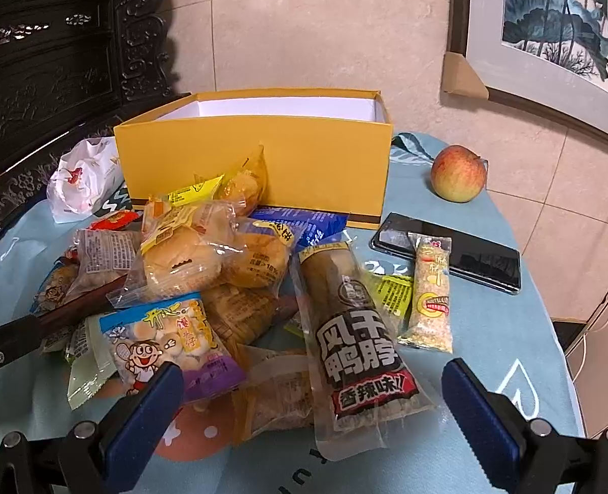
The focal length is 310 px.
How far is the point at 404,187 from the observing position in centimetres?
42.5

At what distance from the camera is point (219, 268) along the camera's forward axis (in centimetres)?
18.0

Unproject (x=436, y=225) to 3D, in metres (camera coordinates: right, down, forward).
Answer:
(0.146, -0.026, 0.324)

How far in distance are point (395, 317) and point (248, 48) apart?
0.592m

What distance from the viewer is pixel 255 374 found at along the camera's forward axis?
152 mm

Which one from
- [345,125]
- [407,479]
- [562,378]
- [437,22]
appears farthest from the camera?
[437,22]

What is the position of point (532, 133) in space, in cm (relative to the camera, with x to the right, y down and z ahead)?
(48.9, -26.1, 50.9)

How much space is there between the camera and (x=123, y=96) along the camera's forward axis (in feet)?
1.796

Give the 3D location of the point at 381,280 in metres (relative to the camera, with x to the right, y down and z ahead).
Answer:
(0.063, 0.027, 0.249)

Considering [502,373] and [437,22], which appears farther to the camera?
[437,22]

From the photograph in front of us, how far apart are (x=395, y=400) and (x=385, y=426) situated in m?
0.013

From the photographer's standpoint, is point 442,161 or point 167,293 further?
point 442,161

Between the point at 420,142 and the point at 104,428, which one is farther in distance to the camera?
the point at 420,142

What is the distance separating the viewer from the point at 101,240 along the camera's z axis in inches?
9.10

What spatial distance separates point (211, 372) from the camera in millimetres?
145

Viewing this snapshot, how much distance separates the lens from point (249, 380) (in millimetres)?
151

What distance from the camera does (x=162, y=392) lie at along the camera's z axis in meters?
0.086

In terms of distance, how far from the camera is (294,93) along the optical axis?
45.9 centimetres

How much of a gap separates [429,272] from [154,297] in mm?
200

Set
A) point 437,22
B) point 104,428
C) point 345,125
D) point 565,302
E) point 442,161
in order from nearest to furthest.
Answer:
point 104,428 → point 345,125 → point 442,161 → point 437,22 → point 565,302

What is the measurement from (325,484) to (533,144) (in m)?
0.725

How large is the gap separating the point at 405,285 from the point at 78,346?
0.828ft

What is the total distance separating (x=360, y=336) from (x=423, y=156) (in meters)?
0.476
